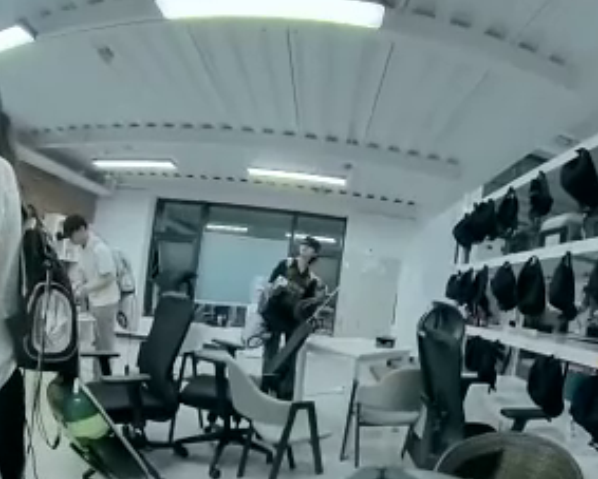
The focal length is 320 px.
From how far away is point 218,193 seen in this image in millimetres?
5408

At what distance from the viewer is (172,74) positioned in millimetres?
2901

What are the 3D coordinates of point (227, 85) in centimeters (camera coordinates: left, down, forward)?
(69.1, -143.8, 301.0)

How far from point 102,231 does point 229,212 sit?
236.8 cm

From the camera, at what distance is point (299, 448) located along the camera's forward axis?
1979 millimetres

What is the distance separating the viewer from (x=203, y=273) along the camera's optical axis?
5.381 metres

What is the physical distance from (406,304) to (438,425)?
3.556 meters

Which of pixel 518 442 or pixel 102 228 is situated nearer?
pixel 518 442

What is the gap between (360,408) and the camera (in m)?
1.638

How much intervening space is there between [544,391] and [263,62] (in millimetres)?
2937

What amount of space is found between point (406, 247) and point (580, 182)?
403.1 cm

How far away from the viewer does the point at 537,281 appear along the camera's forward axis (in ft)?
3.741

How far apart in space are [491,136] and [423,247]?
2182 millimetres

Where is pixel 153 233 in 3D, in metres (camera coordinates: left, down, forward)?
(2.498, -0.167, 5.540)

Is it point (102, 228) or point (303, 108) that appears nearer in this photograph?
point (303, 108)

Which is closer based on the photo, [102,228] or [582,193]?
[582,193]

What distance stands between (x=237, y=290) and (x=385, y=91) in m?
3.780

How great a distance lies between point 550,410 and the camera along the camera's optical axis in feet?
2.755

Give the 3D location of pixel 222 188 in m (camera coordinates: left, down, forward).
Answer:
(1.240, -0.837, 5.406)

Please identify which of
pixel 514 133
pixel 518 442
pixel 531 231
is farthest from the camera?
pixel 514 133

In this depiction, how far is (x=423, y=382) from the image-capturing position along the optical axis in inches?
57.41

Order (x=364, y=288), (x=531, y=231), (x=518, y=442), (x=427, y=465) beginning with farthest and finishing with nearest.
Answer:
1. (x=364, y=288)
2. (x=531, y=231)
3. (x=427, y=465)
4. (x=518, y=442)

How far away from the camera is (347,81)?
8.743 ft
